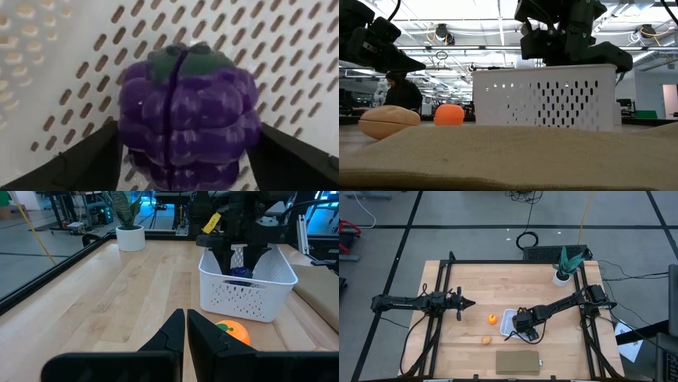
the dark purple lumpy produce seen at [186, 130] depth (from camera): 79 millimetres
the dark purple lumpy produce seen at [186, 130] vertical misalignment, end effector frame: 16 millimetres up
